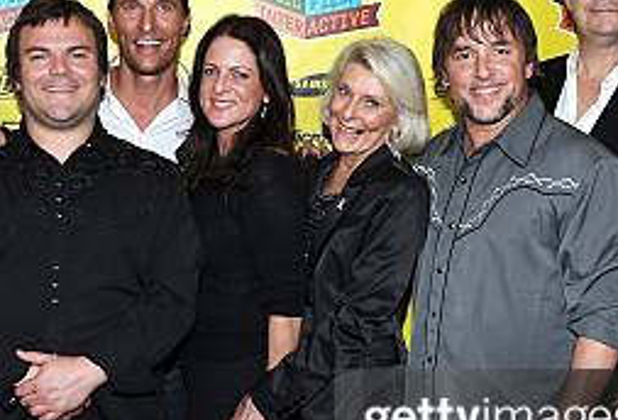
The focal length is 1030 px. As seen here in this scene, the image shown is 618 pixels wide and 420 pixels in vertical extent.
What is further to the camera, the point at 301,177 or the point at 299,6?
the point at 299,6

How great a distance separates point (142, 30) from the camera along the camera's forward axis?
2.92m

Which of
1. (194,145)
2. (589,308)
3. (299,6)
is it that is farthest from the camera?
(299,6)

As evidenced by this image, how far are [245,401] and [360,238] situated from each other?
19.5 inches

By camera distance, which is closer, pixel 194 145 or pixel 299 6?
pixel 194 145

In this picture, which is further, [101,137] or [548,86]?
[548,86]

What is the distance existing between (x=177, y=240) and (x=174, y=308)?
0.16m

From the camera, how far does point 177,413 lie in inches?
101

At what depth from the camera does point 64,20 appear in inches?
91.2

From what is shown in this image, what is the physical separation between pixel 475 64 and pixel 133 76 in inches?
42.6

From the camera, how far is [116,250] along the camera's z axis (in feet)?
7.62

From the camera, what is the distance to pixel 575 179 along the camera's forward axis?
2.23m

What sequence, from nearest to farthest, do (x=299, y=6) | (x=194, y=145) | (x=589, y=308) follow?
1. (x=589, y=308)
2. (x=194, y=145)
3. (x=299, y=6)

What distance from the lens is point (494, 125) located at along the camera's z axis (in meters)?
2.35

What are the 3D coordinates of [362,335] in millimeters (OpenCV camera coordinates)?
(121, 289, 2363)

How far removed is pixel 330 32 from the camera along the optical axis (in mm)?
3505

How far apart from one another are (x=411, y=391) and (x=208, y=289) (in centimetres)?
55

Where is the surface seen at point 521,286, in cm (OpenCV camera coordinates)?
(45, 17, 224)

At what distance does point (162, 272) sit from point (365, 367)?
0.52m

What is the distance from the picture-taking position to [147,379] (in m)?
2.34

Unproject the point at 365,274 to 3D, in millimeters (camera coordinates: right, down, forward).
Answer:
(124, 148, 2338)

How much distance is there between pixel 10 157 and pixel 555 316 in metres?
1.28

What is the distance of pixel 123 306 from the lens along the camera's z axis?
2.34 metres
